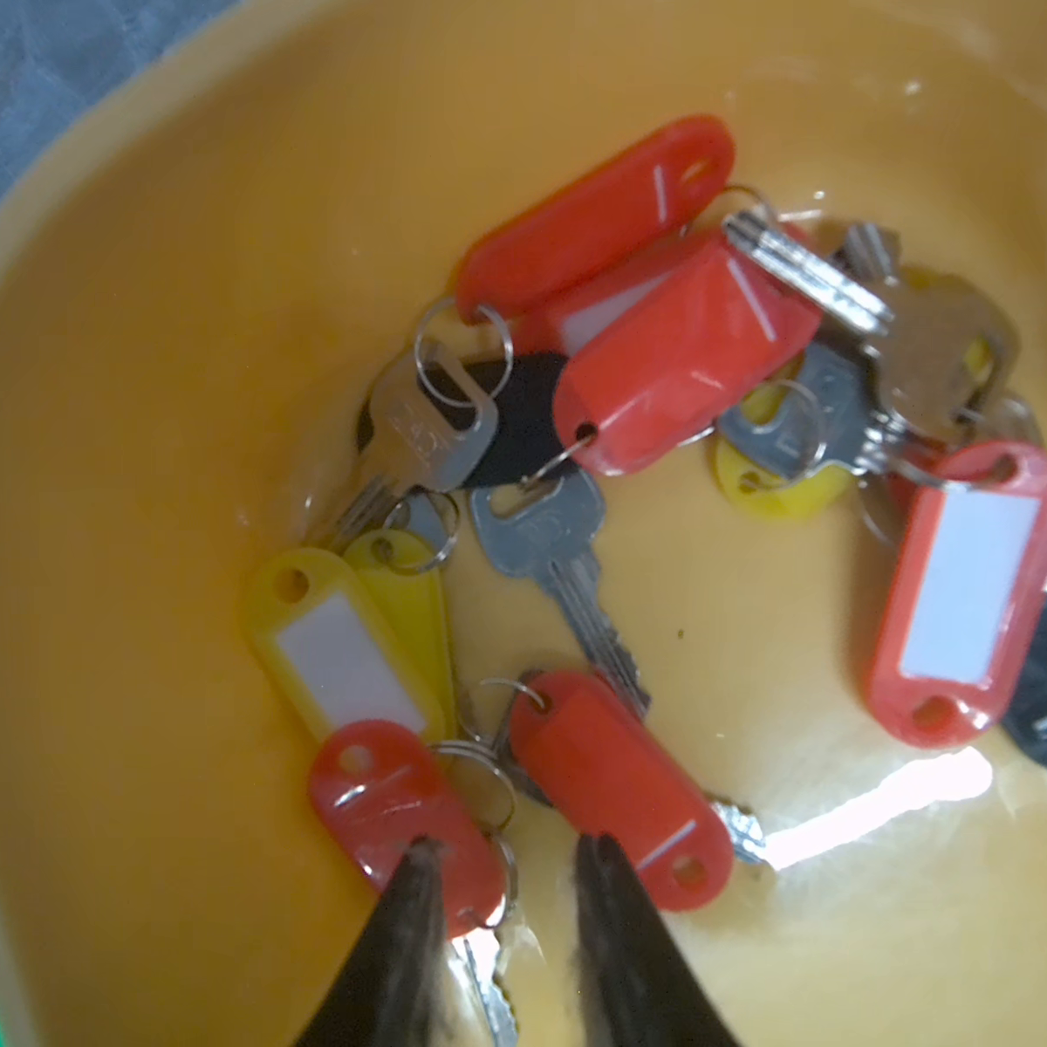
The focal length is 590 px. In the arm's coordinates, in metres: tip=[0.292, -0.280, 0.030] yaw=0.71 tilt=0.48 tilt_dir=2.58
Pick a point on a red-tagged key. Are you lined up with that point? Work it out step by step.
Red-tagged key: at (592, 757)
Going straight down, the gripper lands at: (525, 801)
Error right in the image ≈ 0.013 m
Error up in the image ≈ 0.011 m
Image right, in the arm's axes = (cos(yaw), sin(yaw)) = (cos(0.71), sin(0.71)) = (0.758, 0.652)
Image up, in the arm's axes = (-sin(yaw), cos(yaw)) = (-0.652, 0.758)
Move = error right × image right + error up × image up = 0.013 × (0.758, 0.652) + 0.011 × (-0.652, 0.758) = (0.003, 0.017) m
Goal = tip + move = (0.292, -0.280) + (0.003, 0.017) = (0.295, -0.263) m
Length of the move = √(0.003² + 0.017²) = 0.017 m
Lined up (within 0.02 m)? 0.017 < 0.02, so yes
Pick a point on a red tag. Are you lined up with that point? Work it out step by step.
Red tag: at (650, 190)
Going straight down, the gripper lands at: (525, 801)
Error right in the image ≈ 0.023 m
Error up in the image ≈ 0.100 m
Image right, in the arm's axes = (cos(yaw), sin(yaw)) = (cos(0.71), sin(0.71)) = (0.758, 0.652)
Image up, in the arm's axes = (-sin(yaw), cos(yaw)) = (-0.652, 0.758)
Move = error right × image right + error up × image up = 0.023 × (0.758, 0.652) + 0.100 × (-0.652, 0.758) = (-0.048, 0.091) m
Goal = tip + move = (0.292, -0.280) + (-0.048, 0.091) = (0.244, -0.189) m
Length of the move = √((-0.048)² + 0.091²) = 0.103 m
Lined up (within 0.02 m)? 0.103 ≥ 0.02, so no
